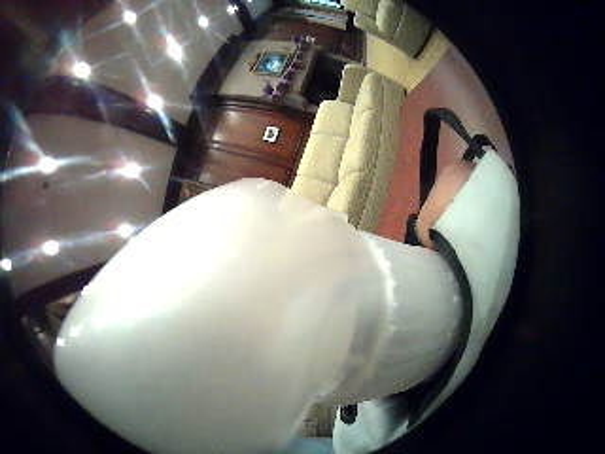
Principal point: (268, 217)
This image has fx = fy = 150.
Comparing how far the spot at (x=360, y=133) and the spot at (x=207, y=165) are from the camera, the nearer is the spot at (x=360, y=133).
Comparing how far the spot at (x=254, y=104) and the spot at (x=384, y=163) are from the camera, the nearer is the spot at (x=384, y=163).
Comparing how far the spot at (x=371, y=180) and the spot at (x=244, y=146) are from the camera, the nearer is the spot at (x=371, y=180).
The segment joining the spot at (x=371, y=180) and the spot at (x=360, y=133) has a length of 0.40 meters.
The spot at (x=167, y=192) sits 3.44 meters from the camera.
